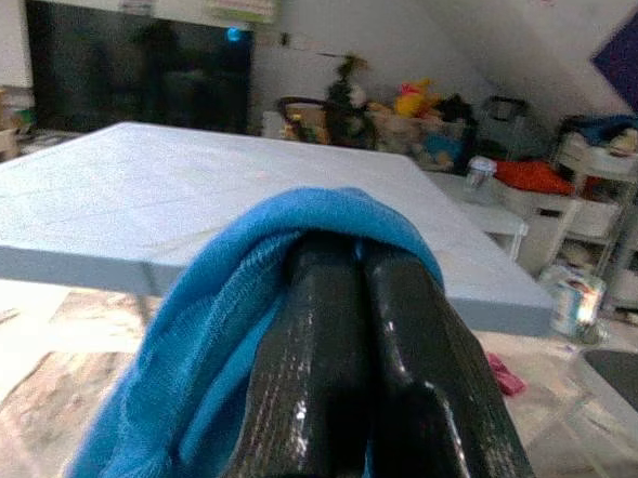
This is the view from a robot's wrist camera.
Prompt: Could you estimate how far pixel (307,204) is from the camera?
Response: Roughly 3.3 inches.

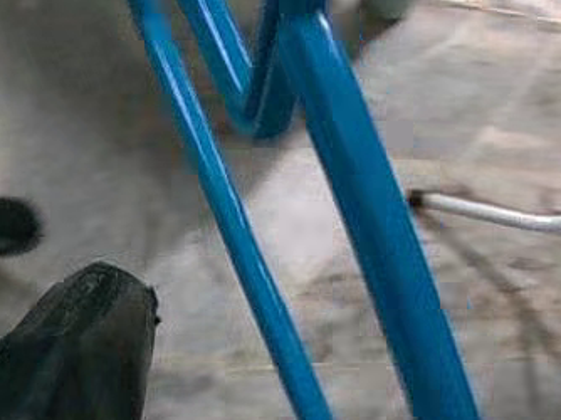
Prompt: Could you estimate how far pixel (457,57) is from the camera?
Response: Roughly 43.4 inches.

